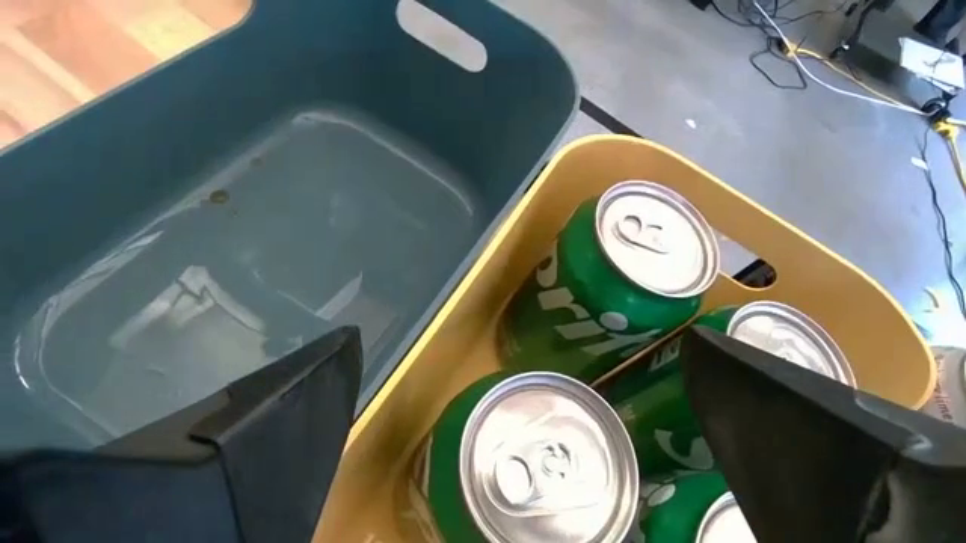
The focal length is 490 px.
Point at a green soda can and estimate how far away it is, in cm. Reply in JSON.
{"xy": [619, 284], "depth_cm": 19.0}
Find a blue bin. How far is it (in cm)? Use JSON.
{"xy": [260, 204], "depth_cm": 29.5}
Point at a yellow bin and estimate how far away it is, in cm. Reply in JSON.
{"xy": [823, 285], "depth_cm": 23.3}
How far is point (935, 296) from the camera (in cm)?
193.9
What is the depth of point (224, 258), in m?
0.28
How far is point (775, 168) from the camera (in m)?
2.02
